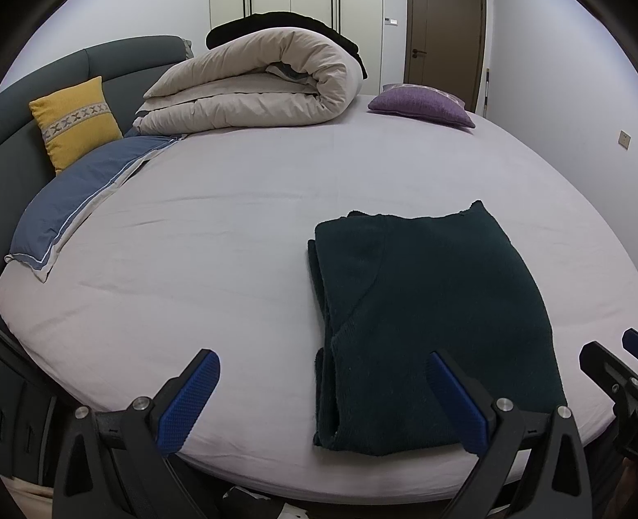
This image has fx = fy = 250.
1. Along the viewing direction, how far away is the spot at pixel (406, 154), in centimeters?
53.8 centimeters
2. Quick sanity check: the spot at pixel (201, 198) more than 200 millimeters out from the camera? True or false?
true
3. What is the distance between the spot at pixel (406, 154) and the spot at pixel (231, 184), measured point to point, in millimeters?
403 millimeters
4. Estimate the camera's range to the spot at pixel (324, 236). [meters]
0.270 meters
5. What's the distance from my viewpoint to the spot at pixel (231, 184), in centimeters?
43.6 centimeters
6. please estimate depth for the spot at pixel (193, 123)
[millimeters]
748 millimeters
